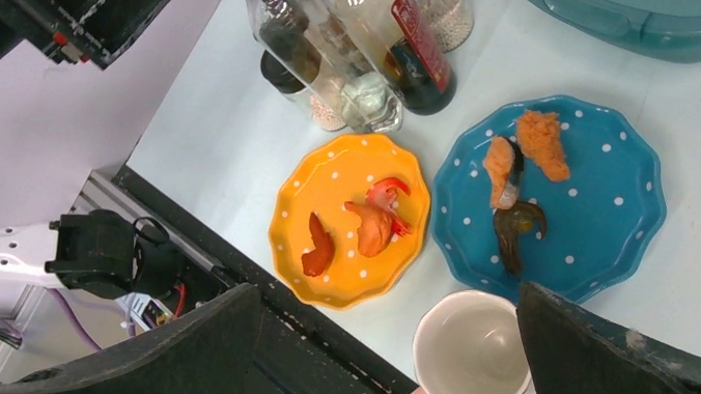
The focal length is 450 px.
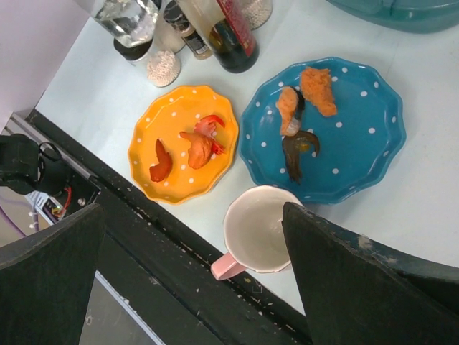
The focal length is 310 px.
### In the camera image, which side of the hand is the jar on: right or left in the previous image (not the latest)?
Right

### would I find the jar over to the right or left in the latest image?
Left

